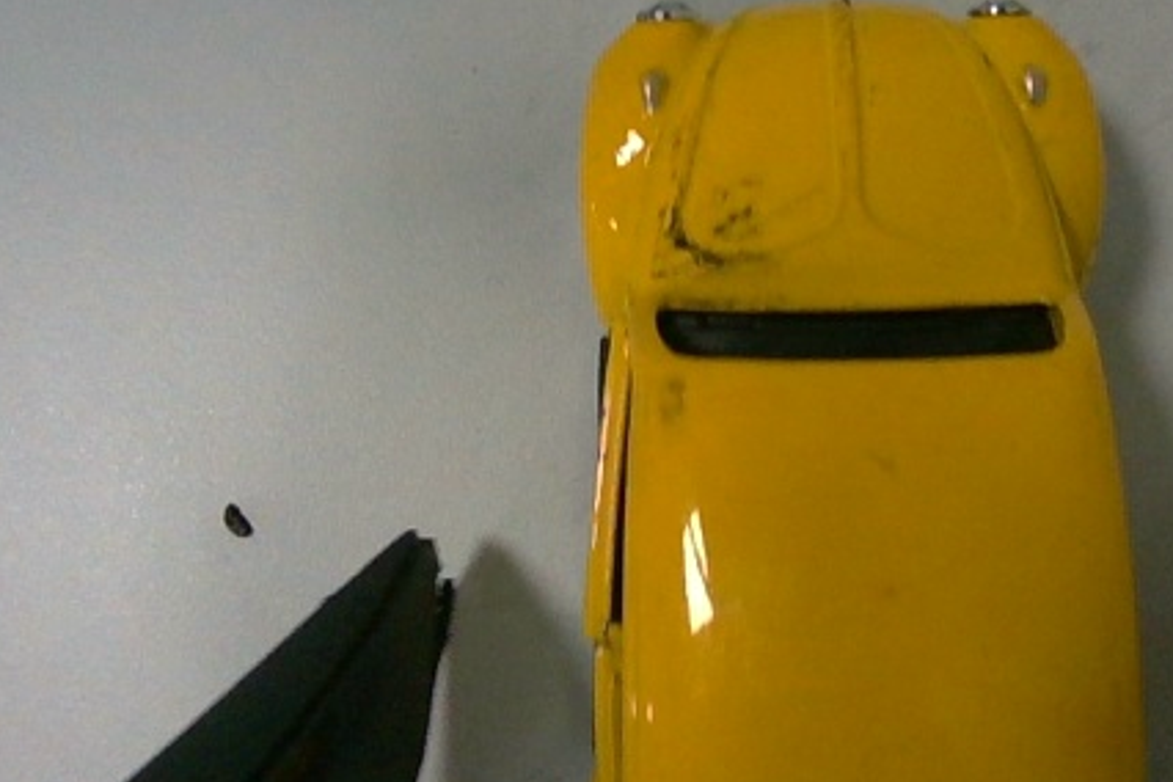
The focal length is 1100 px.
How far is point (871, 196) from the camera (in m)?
0.089
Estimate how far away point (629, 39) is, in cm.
9.9
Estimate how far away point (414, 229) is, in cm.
11.5
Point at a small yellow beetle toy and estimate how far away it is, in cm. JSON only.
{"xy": [863, 587], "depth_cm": 7.9}
